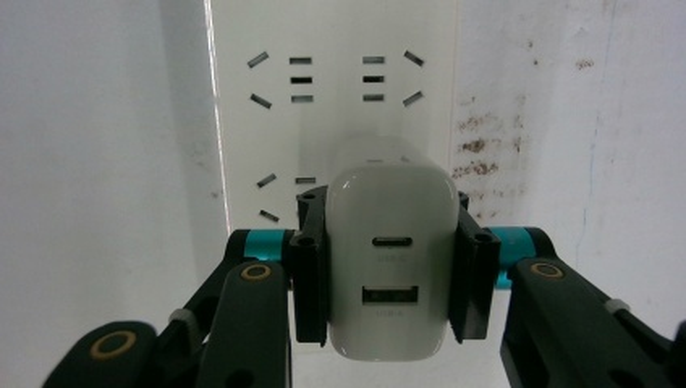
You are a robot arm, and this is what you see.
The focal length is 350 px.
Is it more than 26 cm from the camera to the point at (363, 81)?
no
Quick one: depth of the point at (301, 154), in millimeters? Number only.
128
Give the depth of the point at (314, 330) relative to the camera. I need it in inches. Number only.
3.3
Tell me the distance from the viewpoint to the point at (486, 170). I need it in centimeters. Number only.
16.5
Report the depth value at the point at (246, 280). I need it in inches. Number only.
2.7
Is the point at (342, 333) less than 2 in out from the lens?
no
